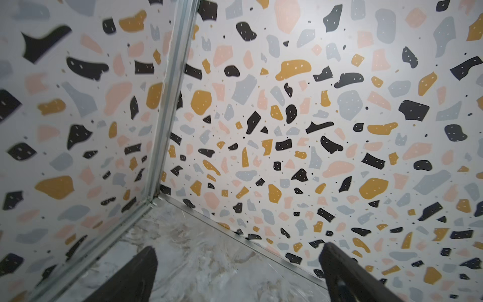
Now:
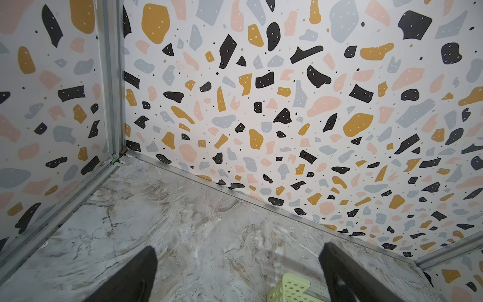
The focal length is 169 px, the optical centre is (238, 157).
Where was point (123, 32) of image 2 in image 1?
[177, 107]
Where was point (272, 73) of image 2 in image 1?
[290, 140]
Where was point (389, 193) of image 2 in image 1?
[420, 263]
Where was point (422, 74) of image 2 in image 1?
[430, 148]
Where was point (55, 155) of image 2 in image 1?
[109, 195]
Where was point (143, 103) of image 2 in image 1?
[181, 156]
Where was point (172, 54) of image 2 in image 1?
[210, 122]
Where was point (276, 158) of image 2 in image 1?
[294, 213]
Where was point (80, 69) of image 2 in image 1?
[142, 132]
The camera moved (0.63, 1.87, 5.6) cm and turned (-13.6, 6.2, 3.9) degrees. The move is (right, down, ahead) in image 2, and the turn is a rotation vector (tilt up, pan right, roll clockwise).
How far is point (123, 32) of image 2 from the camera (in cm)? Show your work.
Same point in image 1: (177, 107)
Lens distortion: small, but non-square pixels can throw off triangulation
Depth by eye ≈ 35.3 cm
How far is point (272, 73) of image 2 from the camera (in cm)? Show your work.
Same point in image 1: (290, 140)
Lens distortion: small, but non-square pixels can throw off triangulation
Depth by eye ≈ 36.8 cm
